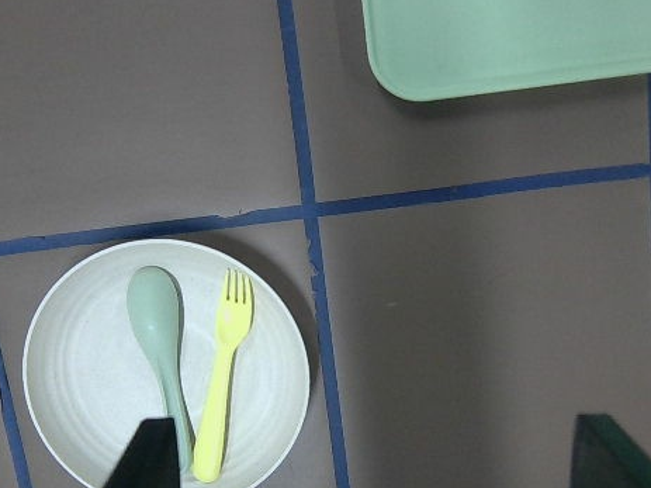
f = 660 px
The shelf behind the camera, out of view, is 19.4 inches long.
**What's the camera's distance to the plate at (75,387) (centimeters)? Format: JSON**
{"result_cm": 46.8}

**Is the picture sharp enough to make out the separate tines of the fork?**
Yes, the image is clear enough to see the individual tines.

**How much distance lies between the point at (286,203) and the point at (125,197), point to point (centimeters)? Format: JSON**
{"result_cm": 11.0}

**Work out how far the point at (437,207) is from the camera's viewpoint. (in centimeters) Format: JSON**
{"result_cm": 45.3}

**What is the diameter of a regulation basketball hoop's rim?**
A regulation basketball rim is 18 inches (about 46 cm) in diameter.

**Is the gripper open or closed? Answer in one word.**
Open

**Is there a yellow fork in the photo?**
Yes, there is.

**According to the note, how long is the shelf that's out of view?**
19.4 inches

